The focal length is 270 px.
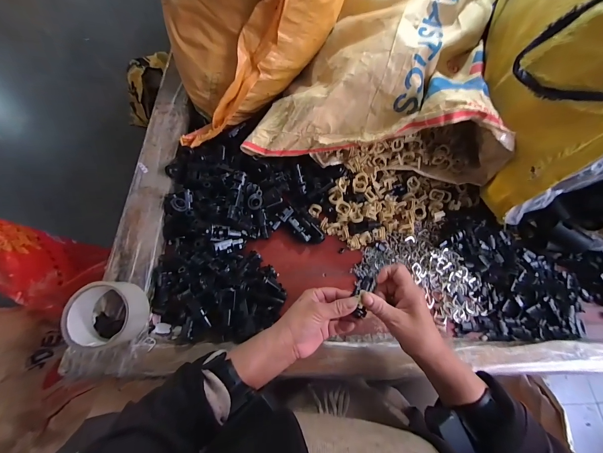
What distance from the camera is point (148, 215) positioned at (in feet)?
1.515

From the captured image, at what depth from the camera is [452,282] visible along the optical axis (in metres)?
0.461

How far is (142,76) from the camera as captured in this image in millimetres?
1288

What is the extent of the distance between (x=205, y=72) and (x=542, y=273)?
26.94 inches

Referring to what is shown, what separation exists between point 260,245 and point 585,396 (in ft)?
4.633

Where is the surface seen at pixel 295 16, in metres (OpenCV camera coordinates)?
(-0.009, -0.317, 0.408)

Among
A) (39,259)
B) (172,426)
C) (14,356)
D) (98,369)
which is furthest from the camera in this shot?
(39,259)

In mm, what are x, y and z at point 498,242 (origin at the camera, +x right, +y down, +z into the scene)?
(353, 29, 484)

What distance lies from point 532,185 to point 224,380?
491 millimetres

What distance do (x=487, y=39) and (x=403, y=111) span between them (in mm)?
233

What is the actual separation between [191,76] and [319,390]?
567 mm

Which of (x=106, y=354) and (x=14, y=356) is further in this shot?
(x=14, y=356)

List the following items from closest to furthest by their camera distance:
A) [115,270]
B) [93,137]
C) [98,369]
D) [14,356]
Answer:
[98,369], [115,270], [14,356], [93,137]

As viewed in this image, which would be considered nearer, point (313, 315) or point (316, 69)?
point (313, 315)

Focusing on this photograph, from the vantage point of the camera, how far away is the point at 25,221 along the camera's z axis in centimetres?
121.7

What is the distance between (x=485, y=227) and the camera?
0.491 m

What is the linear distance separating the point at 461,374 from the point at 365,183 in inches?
12.32

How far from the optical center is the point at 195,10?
42.5cm

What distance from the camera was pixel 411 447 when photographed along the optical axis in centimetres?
23.4

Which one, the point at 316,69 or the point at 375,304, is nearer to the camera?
the point at 375,304

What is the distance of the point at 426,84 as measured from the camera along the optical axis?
432 mm

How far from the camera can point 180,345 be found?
0.401 m

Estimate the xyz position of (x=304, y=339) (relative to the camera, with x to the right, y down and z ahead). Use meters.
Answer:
(0.004, 0.135, 0.322)
